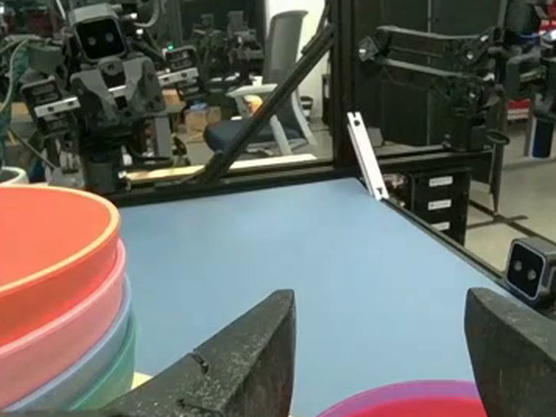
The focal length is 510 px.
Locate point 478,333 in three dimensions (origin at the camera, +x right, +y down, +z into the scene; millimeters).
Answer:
(39, 25, 94)

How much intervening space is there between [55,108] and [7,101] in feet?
0.162

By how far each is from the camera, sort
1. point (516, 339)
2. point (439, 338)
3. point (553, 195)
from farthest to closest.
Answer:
point (553, 195)
point (439, 338)
point (516, 339)

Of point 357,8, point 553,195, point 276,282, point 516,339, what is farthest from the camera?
point 553,195

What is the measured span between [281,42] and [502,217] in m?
1.543

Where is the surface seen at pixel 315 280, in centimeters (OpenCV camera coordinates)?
(3.9, 7.4, 51.2)

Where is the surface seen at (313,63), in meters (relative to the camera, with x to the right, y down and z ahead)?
(0.056, -0.219, 0.766)

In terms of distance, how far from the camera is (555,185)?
10.541ft

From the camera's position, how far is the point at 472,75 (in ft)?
2.887

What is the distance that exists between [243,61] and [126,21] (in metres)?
1.853

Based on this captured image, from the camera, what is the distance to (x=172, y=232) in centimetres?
65.7

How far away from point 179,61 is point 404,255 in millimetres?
340

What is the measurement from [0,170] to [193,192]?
9.85 inches

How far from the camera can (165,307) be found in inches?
19.17

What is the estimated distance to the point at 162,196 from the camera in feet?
2.535

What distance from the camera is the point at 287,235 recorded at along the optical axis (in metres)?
0.625

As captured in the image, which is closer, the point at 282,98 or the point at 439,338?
the point at 439,338

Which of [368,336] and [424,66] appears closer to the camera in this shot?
[368,336]

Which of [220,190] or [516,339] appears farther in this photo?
[220,190]

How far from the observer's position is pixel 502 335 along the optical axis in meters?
0.083

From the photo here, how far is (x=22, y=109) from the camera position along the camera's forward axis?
611 mm

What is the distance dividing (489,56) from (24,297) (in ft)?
3.077

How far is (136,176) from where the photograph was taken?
2.703 feet
